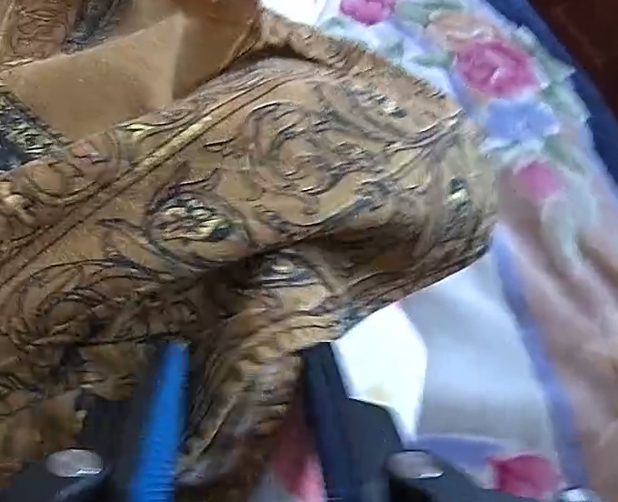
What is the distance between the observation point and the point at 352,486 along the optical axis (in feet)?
0.259

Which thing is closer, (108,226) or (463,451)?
(108,226)

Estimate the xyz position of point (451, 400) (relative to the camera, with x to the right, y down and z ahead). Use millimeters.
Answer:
(102, 106, 384)

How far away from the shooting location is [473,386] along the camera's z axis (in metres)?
0.390

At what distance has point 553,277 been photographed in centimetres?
44.5

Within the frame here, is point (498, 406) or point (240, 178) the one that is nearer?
point (240, 178)

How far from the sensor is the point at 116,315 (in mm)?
118

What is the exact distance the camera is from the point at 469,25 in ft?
2.141

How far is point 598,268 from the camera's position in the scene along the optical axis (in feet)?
1.468

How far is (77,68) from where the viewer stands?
16.5 cm

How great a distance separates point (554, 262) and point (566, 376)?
0.107m

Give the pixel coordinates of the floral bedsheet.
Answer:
(523, 475)

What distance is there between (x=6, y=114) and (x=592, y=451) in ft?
1.323

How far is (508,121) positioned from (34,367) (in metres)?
0.535

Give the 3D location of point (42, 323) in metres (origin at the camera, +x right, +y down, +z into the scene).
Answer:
(-0.060, 0.017, 0.117)

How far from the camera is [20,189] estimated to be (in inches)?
4.87

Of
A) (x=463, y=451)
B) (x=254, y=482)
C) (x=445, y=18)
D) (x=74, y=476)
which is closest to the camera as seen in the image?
(x=74, y=476)

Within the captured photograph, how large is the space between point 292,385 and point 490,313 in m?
0.350

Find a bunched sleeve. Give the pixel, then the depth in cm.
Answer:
(248, 183), 12.3 cm
